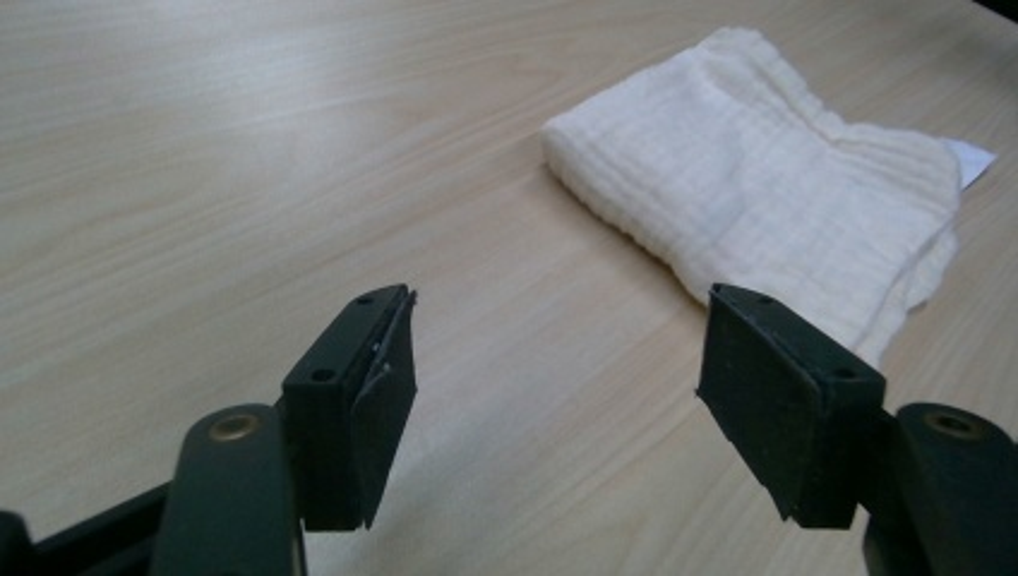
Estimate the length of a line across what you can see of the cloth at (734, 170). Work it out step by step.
Actual size ~ 16.6 cm
Edges: (603, 93), (934, 288)
Apparent size = sqrt((934 - 603)**2 + (288 - 93)**2) = 384 px
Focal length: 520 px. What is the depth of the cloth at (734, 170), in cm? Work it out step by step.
Distance from the camera = focal length * actual size / apparent size = 520 * 16.6 / 384 = 22.5 cm
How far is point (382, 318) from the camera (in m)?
0.09
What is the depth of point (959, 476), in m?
0.05
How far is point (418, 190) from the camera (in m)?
0.20
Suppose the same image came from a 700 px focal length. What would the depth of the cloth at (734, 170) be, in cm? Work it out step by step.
Distance from the camera = focal length * actual size / apparent size = 700 * 16.6 / 384 = 30.3 cm
